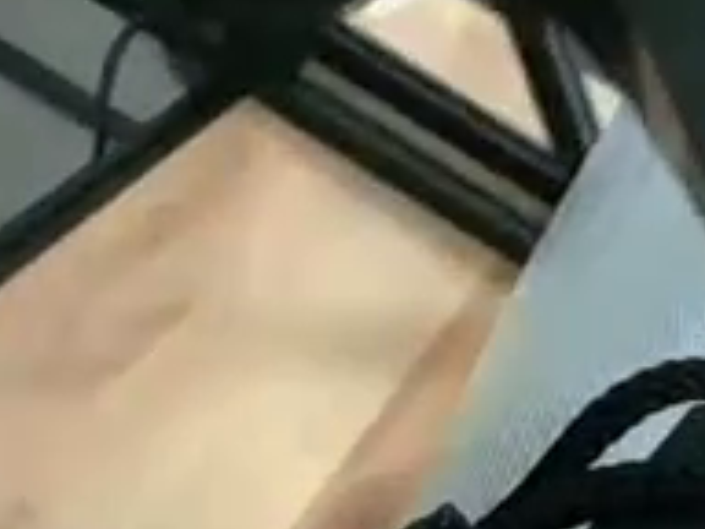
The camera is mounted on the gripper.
The z-distance from the camera to point (222, 427) is 51.3cm.
The distance between the lens and point (376, 277) is 59.0cm.
Point (574, 9) sits 15.3cm from the camera.
Between point (56, 321) and point (280, 45), the nearer to the camera turns out to be point (56, 321).
